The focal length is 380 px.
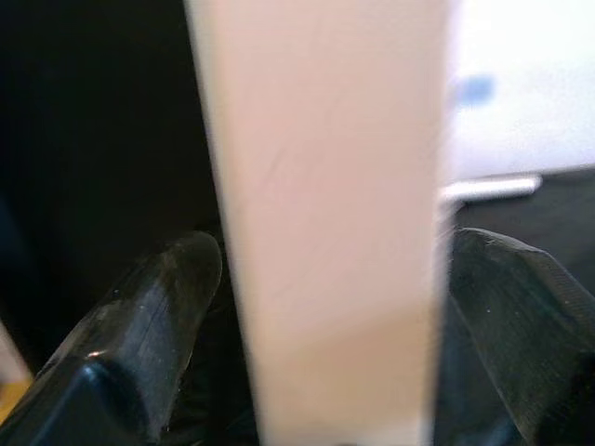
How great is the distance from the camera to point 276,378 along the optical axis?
0.256ft

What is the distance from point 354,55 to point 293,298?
0.044 m

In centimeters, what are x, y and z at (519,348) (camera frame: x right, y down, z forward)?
(4.1, 2.4, 7.0)

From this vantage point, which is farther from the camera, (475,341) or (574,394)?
(475,341)

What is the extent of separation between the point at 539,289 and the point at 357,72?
48 mm

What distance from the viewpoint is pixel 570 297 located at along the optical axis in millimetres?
62

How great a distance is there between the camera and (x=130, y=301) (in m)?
0.065

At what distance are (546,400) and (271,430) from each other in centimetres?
5.5

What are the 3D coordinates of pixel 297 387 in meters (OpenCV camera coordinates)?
(-0.001, 0.036, 0.081)

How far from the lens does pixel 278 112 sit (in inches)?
2.44

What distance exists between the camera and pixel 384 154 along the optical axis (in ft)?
0.217

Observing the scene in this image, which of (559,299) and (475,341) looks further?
(475,341)

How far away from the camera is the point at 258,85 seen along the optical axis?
0.060 metres

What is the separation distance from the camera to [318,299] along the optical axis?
74mm

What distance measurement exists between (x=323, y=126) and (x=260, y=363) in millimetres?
48

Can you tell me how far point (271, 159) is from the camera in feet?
0.211

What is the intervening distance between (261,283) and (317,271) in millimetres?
11

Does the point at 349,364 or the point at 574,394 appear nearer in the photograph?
the point at 574,394

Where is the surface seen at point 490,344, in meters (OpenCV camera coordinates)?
(0.040, 0.026, 0.079)

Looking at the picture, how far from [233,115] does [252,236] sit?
21mm

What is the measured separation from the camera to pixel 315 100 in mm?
62
